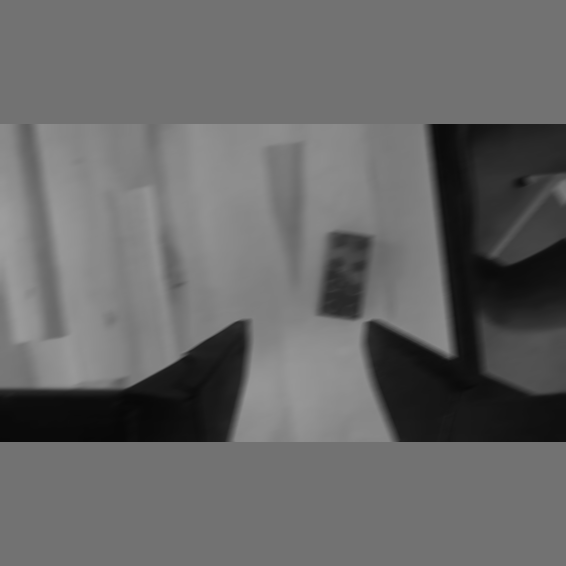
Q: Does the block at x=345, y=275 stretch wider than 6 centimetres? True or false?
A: False
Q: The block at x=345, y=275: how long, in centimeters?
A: 6.4 centimetres
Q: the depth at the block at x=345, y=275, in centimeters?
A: 21.3 centimetres
